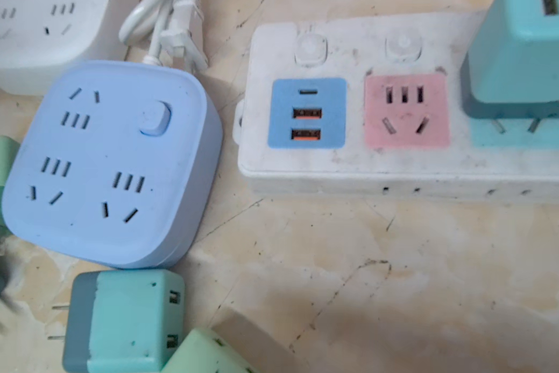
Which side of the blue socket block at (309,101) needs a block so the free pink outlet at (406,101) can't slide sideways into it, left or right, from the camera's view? right
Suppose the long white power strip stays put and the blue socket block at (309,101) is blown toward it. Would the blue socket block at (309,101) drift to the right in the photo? yes
